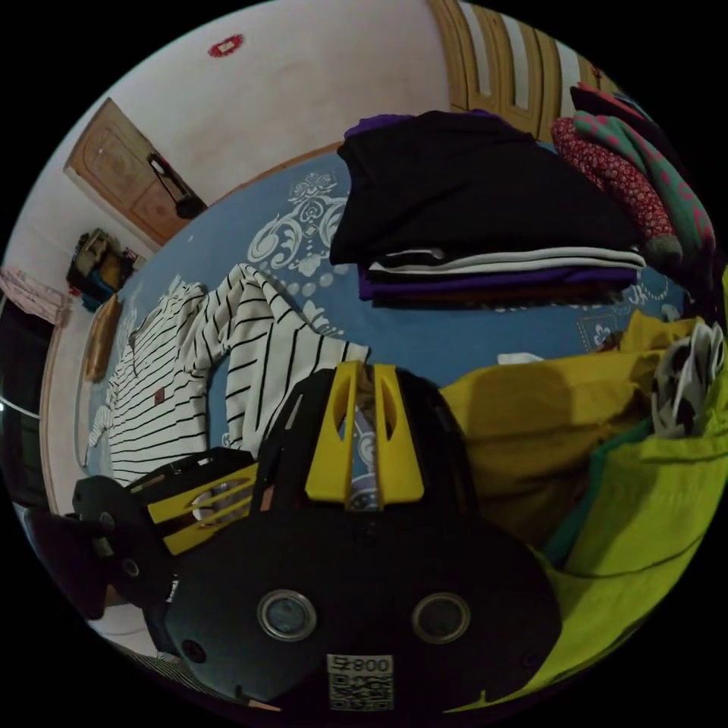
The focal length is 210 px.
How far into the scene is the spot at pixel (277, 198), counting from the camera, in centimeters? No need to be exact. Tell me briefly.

The spot at pixel (277, 198) is at a depth of 42 centimeters.

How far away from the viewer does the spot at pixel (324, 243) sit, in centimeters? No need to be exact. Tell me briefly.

The range from the camera to the spot at pixel (324, 243) is 32 centimeters.

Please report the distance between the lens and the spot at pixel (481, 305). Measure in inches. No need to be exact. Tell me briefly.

From where the picture was taken, the spot at pixel (481, 305) is about 9 inches away.

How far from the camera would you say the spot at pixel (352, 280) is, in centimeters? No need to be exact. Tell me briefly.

From the lens, the spot at pixel (352, 280) is about 28 centimeters away.

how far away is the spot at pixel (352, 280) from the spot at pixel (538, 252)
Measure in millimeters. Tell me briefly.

The distance from the spot at pixel (538, 252) to the spot at pixel (352, 280) is 233 millimeters.

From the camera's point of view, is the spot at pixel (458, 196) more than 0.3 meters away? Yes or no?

no

